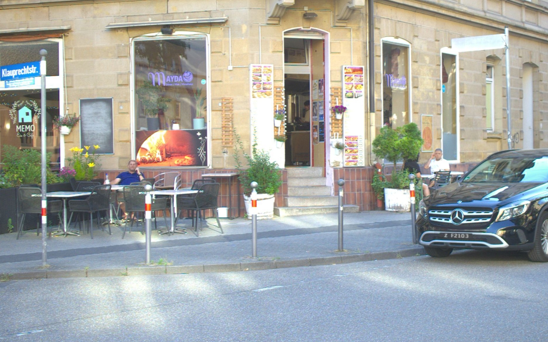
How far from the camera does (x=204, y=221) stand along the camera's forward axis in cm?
1948

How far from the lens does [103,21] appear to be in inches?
837

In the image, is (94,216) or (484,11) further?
(484,11)

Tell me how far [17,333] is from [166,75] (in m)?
12.5

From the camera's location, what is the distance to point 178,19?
68.0 feet

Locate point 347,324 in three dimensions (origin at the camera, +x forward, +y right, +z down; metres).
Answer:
(8.80, 0.65, 1.34)

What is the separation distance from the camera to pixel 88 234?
17.4 m

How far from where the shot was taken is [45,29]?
71.1 feet

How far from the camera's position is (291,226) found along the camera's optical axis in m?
18.3

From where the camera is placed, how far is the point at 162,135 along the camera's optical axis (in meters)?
21.0

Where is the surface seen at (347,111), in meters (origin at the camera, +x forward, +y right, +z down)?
(20.57, 1.52, -1.23)

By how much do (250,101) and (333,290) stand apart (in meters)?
9.68

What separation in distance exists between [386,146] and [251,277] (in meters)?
8.76

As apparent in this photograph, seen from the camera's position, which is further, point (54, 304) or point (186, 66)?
point (186, 66)

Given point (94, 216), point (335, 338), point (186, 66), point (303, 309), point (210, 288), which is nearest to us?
point (335, 338)

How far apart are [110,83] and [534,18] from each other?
13654mm

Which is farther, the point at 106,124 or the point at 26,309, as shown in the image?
the point at 106,124

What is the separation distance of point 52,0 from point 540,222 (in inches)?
497

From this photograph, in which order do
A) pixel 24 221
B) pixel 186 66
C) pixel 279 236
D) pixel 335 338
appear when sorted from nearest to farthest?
pixel 335 338, pixel 279 236, pixel 24 221, pixel 186 66

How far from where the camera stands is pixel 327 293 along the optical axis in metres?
10.9

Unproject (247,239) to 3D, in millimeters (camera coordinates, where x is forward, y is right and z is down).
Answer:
(16420, -440, 1122)

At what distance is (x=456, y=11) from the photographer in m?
24.1

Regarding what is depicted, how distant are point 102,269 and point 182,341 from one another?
16.9 ft
